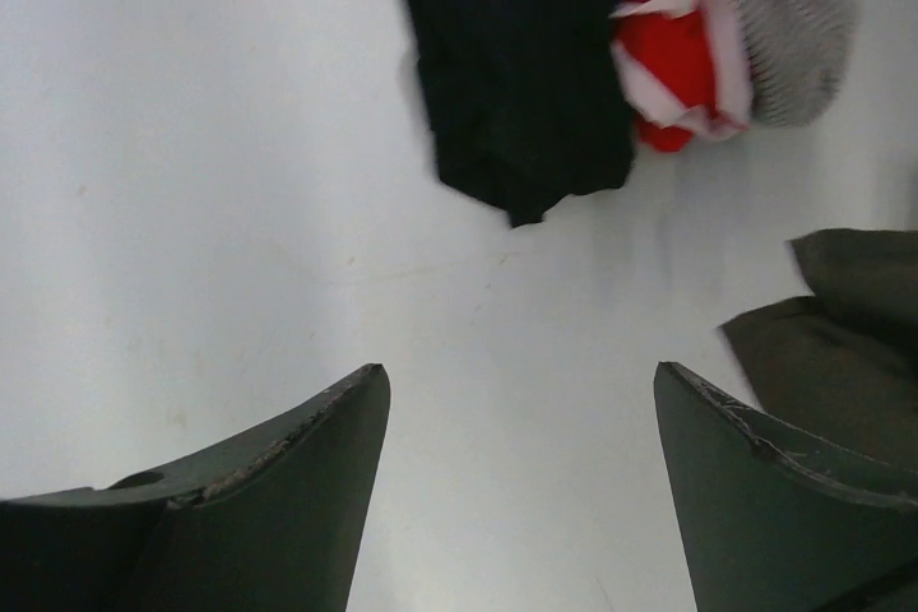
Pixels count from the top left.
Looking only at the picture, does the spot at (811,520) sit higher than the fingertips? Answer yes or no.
No.
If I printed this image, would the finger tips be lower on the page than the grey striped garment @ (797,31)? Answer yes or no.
Yes.
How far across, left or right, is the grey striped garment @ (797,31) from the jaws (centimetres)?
18.3 centimetres to the right or so.
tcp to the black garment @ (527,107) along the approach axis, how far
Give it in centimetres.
Looks like 22.7 centimetres.
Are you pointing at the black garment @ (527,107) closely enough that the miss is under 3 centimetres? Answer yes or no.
No
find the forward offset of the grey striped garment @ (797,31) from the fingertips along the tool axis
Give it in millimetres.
291 millimetres in the pointing direction.
